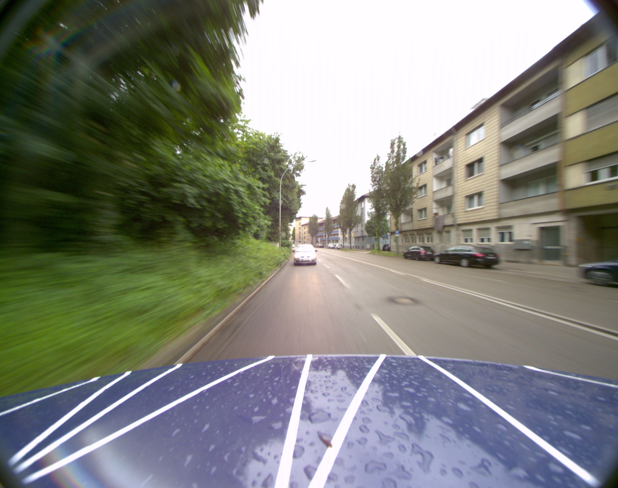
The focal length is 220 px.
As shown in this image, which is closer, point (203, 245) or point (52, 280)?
point (52, 280)

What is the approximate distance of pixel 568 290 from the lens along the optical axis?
8.81 metres

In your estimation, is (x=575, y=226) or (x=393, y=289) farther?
(x=575, y=226)

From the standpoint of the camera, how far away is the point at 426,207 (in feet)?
87.7

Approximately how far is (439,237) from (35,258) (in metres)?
28.9

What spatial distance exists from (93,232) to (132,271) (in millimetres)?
1056

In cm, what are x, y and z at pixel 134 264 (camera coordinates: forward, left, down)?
(475, 386, 39)

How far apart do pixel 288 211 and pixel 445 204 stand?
2231 cm

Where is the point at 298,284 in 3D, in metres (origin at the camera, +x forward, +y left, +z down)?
(8.89, 0.50, 1.56)

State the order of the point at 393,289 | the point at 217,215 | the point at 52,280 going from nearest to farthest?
1. the point at 52,280
2. the point at 393,289
3. the point at 217,215

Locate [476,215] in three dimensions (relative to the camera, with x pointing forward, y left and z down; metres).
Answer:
(19.21, -14.67, -2.78)

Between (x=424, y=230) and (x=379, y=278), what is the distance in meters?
19.7

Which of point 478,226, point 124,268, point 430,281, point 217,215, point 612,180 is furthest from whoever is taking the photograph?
point 478,226

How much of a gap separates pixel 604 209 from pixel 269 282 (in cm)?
1727

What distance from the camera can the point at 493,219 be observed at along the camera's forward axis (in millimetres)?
17471

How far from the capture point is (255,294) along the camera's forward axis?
705cm

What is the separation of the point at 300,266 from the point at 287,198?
2274cm

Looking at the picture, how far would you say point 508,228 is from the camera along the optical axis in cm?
1657

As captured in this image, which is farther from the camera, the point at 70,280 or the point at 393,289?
the point at 393,289

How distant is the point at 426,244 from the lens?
27.3 m

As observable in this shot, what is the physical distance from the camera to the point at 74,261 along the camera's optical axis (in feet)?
14.7

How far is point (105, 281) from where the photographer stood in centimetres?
376

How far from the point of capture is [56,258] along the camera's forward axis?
14.1 ft
